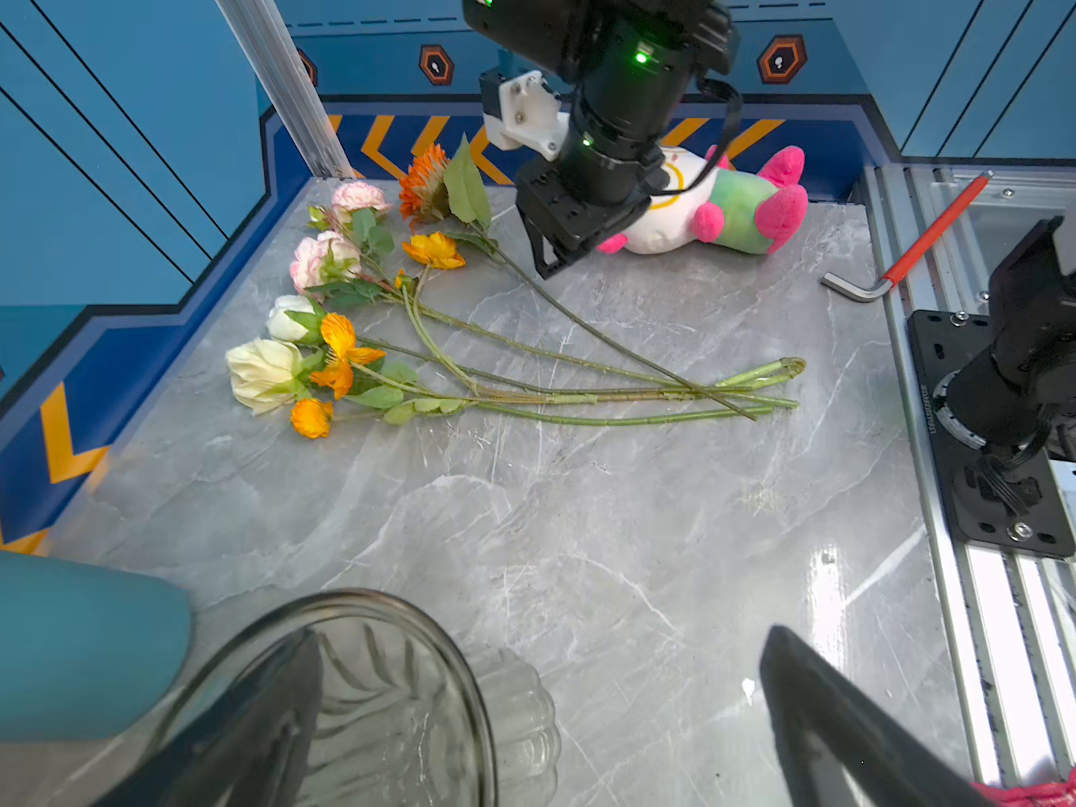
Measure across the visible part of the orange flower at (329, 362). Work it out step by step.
Real span ~ 5.1 cm
Edges: (313, 381), (355, 335)
Span in pixels = sqrt((355 - 313)**2 + (381 - 335)**2) = 62 px
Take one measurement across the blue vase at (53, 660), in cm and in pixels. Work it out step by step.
Real span ~ 10.6 cm
Edges: (53, 559), (53, 740)
Span in pixels = 740 - 559 = 181 px
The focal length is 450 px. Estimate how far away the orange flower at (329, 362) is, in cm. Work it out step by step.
Depth = focal length * real span / span in pixels = 450 * 5.1 / 62 = 37.0 cm
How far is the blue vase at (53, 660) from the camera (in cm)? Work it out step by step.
Depth = focal length * real span / span in pixels = 450 * 10.6 / 181 = 26.4 cm
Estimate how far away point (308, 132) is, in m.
0.646
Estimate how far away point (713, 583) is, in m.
0.325
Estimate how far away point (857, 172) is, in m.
0.537
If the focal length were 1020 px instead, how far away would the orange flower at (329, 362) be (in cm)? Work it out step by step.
Depth = focal length * real span / span in pixels = 1020 * 5.1 / 62 = 83.9 cm
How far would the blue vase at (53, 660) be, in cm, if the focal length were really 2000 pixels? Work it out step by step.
Depth = focal length * real span / span in pixels = 2000 * 10.6 / 181 = 117.1 cm
